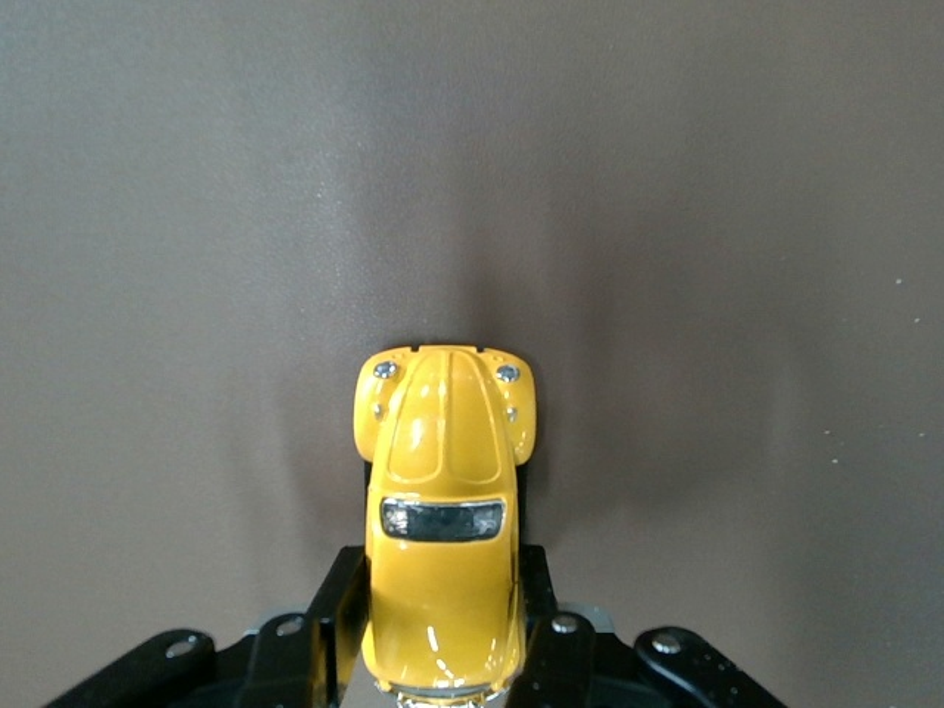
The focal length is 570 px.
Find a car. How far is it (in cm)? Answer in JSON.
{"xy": [447, 509], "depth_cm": 13.1}
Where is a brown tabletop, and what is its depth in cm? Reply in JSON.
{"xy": [708, 221], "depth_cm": 15.1}
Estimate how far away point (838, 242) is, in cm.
15.3
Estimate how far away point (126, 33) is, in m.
0.14
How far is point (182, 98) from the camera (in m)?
0.14
